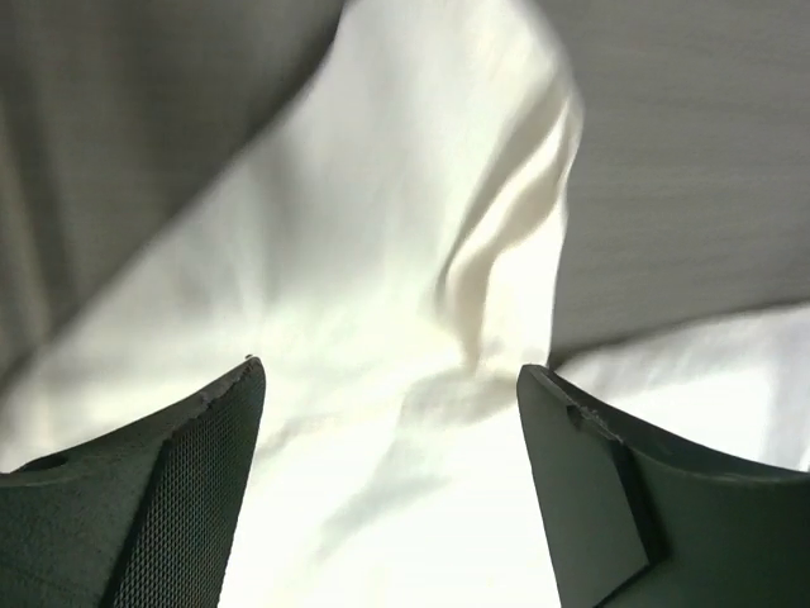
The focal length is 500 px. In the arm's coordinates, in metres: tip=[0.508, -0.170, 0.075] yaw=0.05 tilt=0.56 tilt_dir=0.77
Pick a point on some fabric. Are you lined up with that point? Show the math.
Fabric: at (372, 252)
Spot straight below the gripper: (340, 296)
Offset right in the image ≈ 0.014 m
Offset up in the image ≈ 0.015 m
Image right, in the arm's axes = (cos(yaw), sin(yaw)) = (cos(0.05), sin(0.05)) = (0.999, 0.050)
Image up, in the arm's axes = (-sin(yaw), cos(yaw)) = (-0.050, 0.999)
Move = offset right × image right + offset up × image up = 0.014 × (0.999, 0.050) + 0.015 × (-0.050, 0.999) = (0.013, 0.016) m
New position = tip + move = (0.508, -0.170) + (0.013, 0.016) = (0.521, -0.154) m
Length of the move = √(0.013² + 0.016²) = 0.021 m
Lined up (within 0.02 m)? 0.021 ≥ 0.02, so no
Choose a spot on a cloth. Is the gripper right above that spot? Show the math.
Cloth: at (722, 383)
Spot straight below the gripper: (340, 296)
Offset right in the image ≈ 0.292 m
Offset up in the image ≈ -0.143 m
Image right, in the arm's axes = (cos(yaw), sin(yaw)) = (cos(0.05), sin(0.05)) = (0.999, 0.050)
Image up, in the arm's axes = (-sin(yaw), cos(yaw)) = (-0.050, 0.999)
Move = offset right × image right + offset up × image up = 0.292 × (0.999, 0.050) + (-0.143) × (-0.050, 0.999) = (0.299, -0.128) m
New position = tip + move = (0.508, -0.170) + (0.299, -0.128) = (0.807, -0.298) m
Length of the move = √(0.299² + (-0.128)²) = 0.325 m
Lined up (within 0.02 m)? 0.325 ≥ 0.02, so no
